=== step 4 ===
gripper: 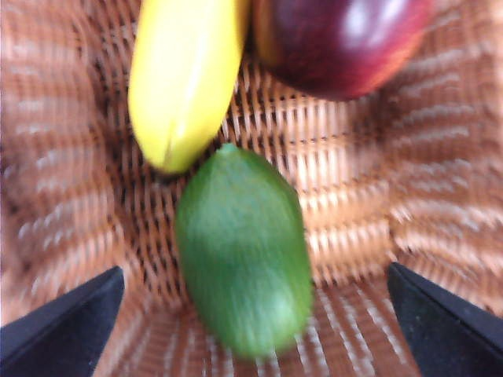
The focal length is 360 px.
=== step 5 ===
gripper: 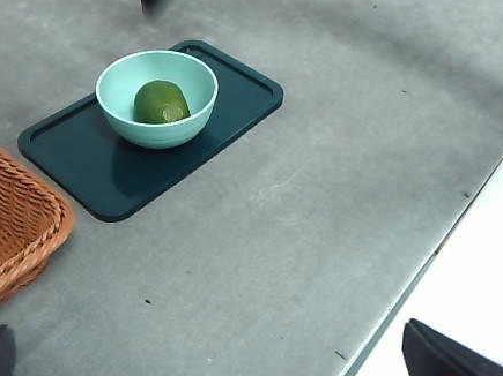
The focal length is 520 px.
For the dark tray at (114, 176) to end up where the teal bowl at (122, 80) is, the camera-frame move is 0.3 centimeters right, 10.2 centimeters up and 2.9 centimeters forward.
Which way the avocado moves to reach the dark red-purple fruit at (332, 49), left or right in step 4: right.
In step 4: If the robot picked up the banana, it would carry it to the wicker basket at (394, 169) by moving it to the right in the frame.
